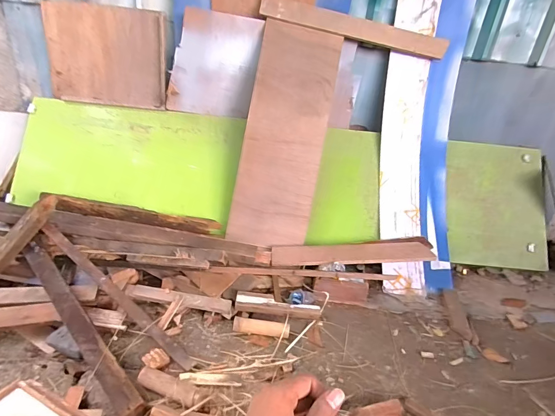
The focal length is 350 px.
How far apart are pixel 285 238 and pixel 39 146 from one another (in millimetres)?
1177

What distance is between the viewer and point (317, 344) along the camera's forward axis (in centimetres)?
115.1

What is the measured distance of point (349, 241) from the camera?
1.481 meters

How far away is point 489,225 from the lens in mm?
1570

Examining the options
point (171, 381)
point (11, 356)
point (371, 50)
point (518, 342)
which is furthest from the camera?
point (371, 50)

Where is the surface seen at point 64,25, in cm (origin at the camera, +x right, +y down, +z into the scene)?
(-93.2, -79.8, 151.1)

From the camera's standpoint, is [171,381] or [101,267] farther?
[101,267]

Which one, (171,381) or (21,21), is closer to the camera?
(171,381)

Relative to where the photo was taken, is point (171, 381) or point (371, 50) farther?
point (371, 50)

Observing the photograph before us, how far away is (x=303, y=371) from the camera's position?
106.4cm

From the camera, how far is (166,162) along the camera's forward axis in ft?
5.192

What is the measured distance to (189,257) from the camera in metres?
1.176

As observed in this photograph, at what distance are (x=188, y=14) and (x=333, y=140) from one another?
2.621 ft

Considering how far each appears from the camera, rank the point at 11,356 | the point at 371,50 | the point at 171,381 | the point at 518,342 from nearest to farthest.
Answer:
the point at 171,381
the point at 11,356
the point at 518,342
the point at 371,50

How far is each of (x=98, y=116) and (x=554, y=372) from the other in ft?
6.693

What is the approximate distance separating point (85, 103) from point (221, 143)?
65.3cm

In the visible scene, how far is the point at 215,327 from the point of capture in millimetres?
1179

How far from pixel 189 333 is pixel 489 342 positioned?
1065 mm

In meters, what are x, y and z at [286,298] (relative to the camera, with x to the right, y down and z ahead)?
(0.036, 0.347, 1.317)

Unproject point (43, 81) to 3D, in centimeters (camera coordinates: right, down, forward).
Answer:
(-112.1, -60.5, 165.6)

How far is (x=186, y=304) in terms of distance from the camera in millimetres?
1202

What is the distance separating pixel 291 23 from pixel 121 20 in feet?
2.418

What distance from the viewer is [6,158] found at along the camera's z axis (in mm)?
1760
